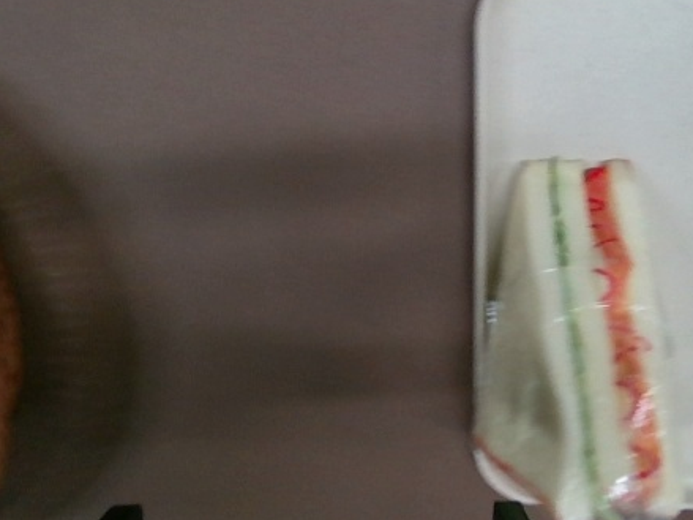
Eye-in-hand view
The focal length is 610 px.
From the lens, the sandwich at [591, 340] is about 225 millimeters away.
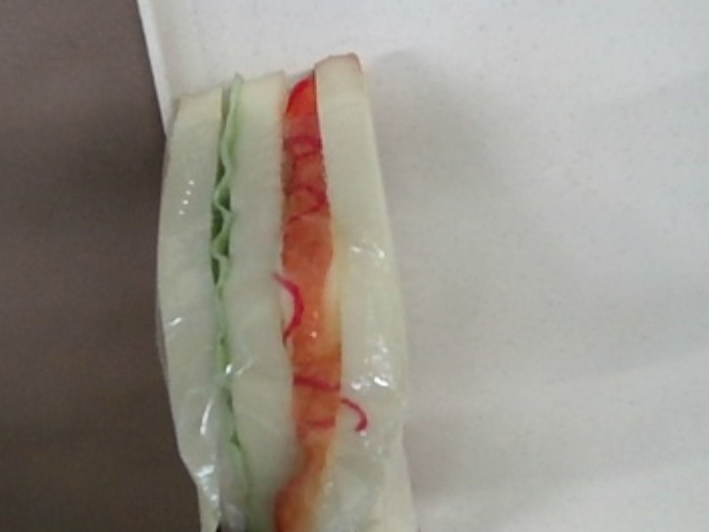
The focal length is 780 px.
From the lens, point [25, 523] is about 254 millimeters away.
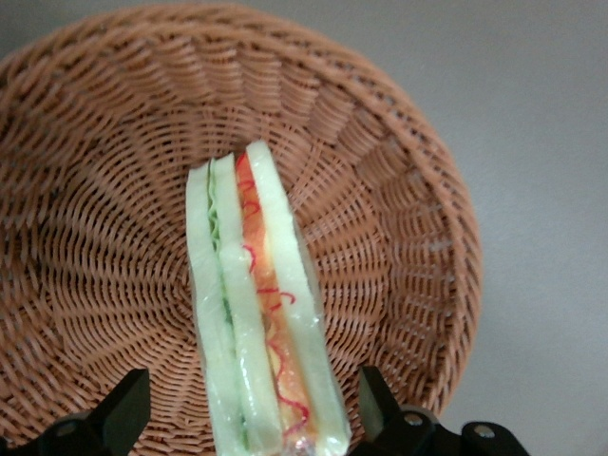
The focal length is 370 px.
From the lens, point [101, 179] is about 213 millimeters away.
